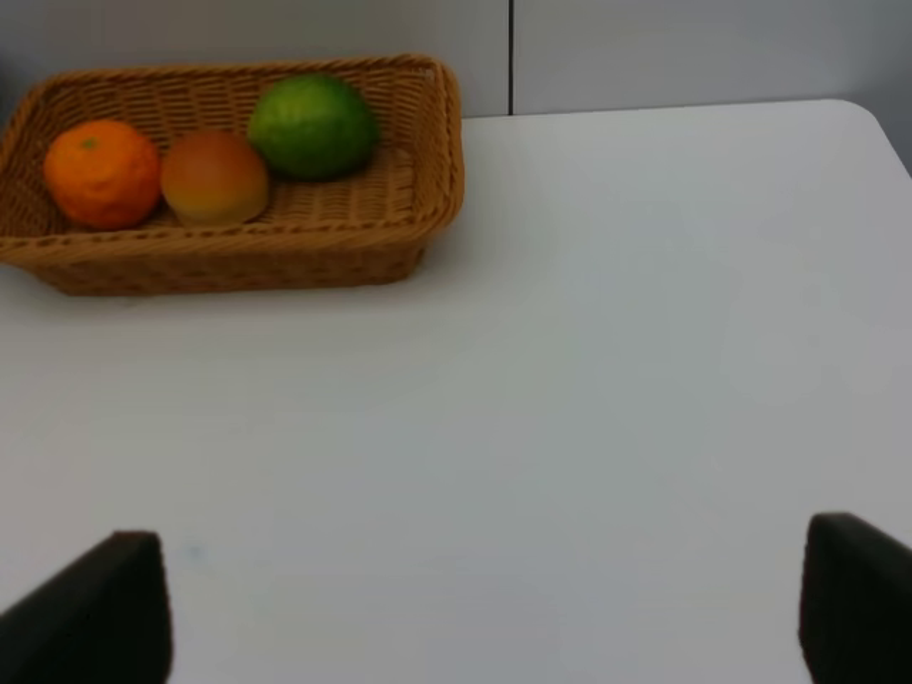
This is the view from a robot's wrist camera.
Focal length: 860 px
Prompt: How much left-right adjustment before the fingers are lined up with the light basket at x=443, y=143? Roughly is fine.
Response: 9 millimetres left.

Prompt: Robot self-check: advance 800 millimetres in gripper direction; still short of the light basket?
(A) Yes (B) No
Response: B

